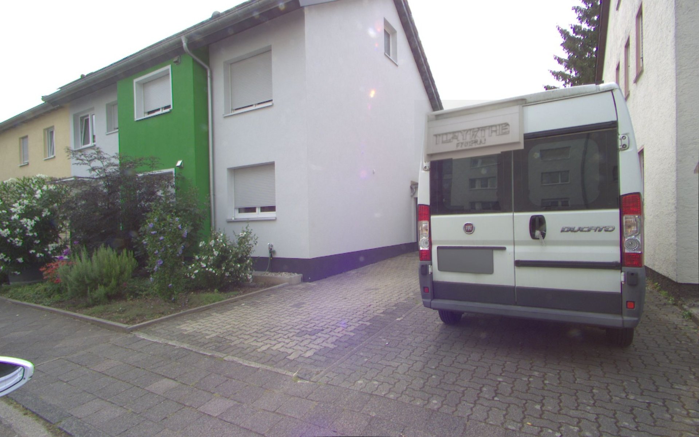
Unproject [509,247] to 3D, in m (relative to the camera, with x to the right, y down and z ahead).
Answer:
(1.59, 0.21, 3.55)

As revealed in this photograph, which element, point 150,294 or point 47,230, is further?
point 47,230

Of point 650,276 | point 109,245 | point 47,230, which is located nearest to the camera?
point 650,276

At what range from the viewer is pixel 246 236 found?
7.32 m

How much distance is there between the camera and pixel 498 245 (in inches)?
142

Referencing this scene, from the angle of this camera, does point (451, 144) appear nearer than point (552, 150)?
No

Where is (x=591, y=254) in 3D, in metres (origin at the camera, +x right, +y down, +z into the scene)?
(2.16, 0.25, 3.19)

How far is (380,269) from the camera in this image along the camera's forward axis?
31.9 feet

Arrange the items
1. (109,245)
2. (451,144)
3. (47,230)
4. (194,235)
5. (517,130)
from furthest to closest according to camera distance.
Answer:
(47,230)
(194,235)
(109,245)
(451,144)
(517,130)

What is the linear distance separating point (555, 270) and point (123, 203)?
9.58m

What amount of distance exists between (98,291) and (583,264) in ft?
23.1

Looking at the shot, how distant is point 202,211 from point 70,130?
32.9ft

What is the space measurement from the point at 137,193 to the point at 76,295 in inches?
130

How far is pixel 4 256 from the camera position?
777 centimetres

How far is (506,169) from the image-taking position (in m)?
3.50

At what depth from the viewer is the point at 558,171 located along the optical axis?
328 cm

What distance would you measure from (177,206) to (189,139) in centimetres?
217

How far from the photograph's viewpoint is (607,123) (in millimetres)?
3100

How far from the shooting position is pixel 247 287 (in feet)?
24.7

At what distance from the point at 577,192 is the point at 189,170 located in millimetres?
8799

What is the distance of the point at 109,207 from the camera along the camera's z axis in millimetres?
8288

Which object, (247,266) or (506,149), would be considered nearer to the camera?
(506,149)

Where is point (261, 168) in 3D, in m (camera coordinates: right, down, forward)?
(-2.23, -1.36, 9.02)
